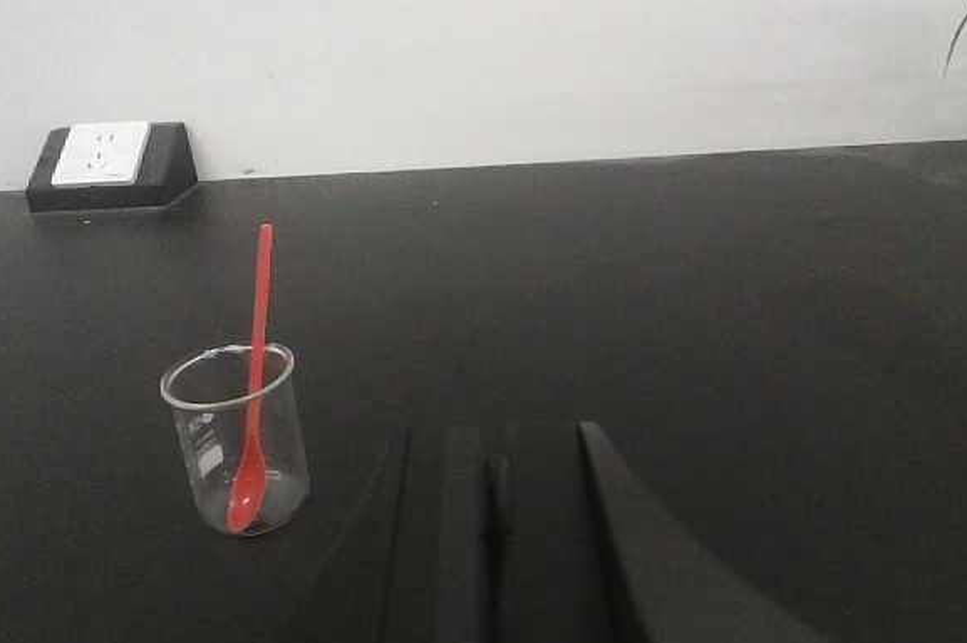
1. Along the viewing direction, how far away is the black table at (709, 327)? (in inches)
21.0 inches.
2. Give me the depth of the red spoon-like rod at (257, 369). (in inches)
15.4 inches.
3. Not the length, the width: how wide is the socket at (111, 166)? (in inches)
3.4 inches.
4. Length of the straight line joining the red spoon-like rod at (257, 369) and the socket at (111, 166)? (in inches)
22.1 inches.
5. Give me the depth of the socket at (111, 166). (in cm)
85.4 centimeters.
